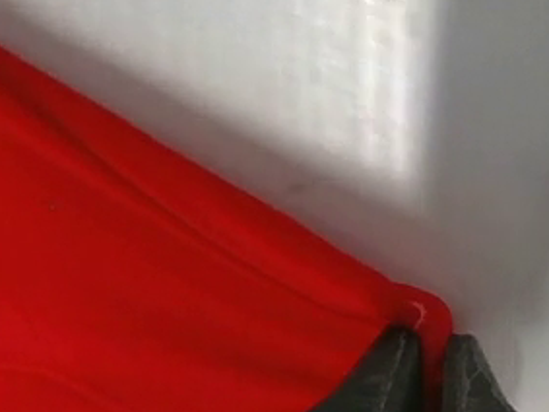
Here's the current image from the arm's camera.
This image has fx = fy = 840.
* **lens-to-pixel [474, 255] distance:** 0.143 m.
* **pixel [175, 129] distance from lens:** 0.150 m.
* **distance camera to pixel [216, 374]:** 0.159 m.
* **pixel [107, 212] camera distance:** 0.151 m.
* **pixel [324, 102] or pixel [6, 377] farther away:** Pixel [6, 377].
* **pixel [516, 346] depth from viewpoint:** 0.149 m.
